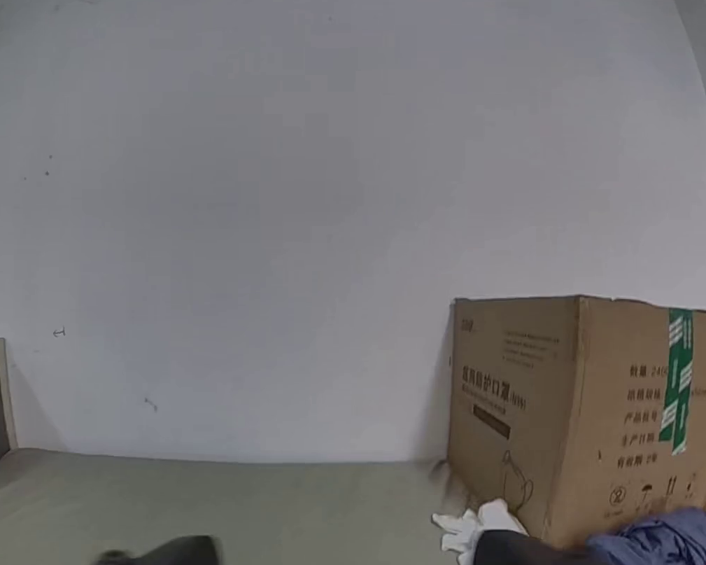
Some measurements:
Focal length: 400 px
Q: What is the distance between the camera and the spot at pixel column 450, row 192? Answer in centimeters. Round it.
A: 119 cm
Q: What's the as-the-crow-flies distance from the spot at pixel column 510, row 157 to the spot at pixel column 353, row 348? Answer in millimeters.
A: 797 mm
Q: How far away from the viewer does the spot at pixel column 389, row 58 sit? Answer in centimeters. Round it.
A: 121 cm
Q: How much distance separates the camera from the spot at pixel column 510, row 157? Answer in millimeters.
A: 1215 mm
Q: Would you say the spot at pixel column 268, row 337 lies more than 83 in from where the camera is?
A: no
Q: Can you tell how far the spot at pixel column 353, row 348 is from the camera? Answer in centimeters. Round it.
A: 114 cm
